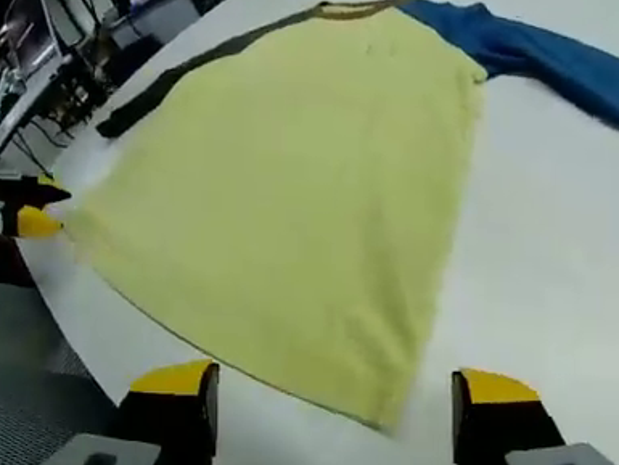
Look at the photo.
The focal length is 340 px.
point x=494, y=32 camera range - 241 mm
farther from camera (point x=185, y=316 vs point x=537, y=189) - Point x=185, y=316
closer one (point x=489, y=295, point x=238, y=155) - Point x=489, y=295
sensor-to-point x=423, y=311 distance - 147 mm
